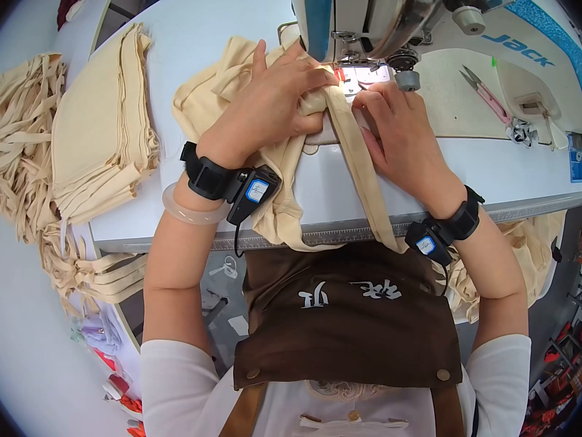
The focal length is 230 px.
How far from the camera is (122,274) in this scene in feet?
1.342

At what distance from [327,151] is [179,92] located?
0.681 feet

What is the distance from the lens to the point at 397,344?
167 millimetres

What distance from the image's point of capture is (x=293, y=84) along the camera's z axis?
0.576 ft

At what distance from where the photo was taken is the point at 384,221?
0.252 metres

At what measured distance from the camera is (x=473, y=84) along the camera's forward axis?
0.612ft

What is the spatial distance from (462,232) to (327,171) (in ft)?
0.571

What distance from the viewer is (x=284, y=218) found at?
0.892 ft

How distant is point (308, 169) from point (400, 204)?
120mm

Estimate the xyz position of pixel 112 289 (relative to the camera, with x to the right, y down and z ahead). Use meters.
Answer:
(-0.421, 0.169, 0.384)

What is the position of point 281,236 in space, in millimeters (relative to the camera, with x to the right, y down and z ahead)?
(-11, 21, 264)

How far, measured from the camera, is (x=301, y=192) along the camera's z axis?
0.267 m

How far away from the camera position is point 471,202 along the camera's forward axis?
187mm

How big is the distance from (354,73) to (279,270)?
1.163 feet

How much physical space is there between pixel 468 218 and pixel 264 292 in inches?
14.59

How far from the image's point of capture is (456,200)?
7.46 inches

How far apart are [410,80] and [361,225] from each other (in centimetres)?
18.8

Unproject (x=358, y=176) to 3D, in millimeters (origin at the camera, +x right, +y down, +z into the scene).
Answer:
(74, -46, 233)
